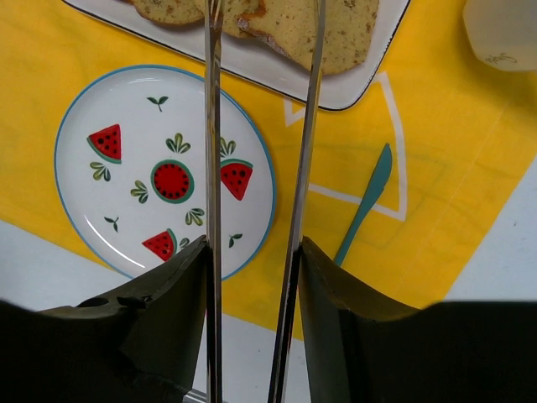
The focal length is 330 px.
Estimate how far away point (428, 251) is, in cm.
29.7
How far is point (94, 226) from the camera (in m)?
0.325
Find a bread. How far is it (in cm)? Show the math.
Pixel: (176, 13)
Edge pixels: (138, 13), (202, 13)
Size in the image = 202 − 138 = 64 px
Actual size ≈ 4.3 cm
Distance = focal length × actual size / size in the image = 330 × 4.3 / 64 = 22.2 cm
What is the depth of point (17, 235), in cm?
35.4
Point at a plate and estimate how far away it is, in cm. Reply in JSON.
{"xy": [129, 153], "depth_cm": 29.7}
